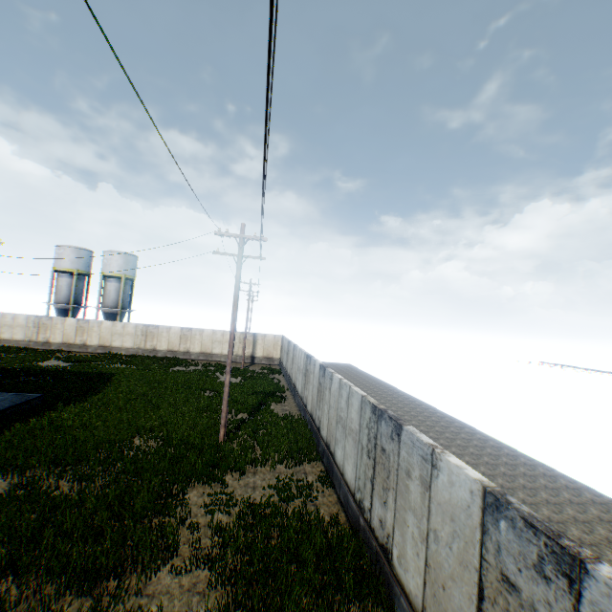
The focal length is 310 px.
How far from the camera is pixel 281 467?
12102mm

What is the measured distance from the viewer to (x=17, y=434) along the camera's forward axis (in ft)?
40.4

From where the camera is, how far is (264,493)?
363 inches

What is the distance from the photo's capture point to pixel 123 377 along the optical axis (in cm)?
2302

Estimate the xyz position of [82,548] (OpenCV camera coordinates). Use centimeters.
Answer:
(-486, 528, 666)

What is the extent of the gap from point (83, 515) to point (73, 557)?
4.38ft

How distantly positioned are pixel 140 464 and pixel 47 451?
3823mm

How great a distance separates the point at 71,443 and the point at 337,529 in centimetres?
1047

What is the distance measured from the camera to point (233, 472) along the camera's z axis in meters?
11.3

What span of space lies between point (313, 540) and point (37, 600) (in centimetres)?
562

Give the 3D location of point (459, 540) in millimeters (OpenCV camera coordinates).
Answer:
(2281, 3488, 4547)

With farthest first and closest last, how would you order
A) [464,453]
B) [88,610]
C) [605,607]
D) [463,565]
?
1. [464,453]
2. [88,610]
3. [463,565]
4. [605,607]

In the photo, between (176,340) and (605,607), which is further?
(176,340)

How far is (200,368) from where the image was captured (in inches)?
1199

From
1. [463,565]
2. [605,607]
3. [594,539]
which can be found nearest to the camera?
[605,607]

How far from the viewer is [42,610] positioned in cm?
573

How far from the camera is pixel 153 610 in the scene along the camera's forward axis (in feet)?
19.4

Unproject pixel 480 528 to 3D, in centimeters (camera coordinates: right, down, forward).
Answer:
(238, 304, 418)

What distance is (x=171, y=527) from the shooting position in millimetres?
7488

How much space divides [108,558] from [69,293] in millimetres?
43194

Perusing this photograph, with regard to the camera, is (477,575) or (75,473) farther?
(75,473)

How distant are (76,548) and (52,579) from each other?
1.91ft

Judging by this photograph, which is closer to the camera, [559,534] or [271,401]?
[559,534]
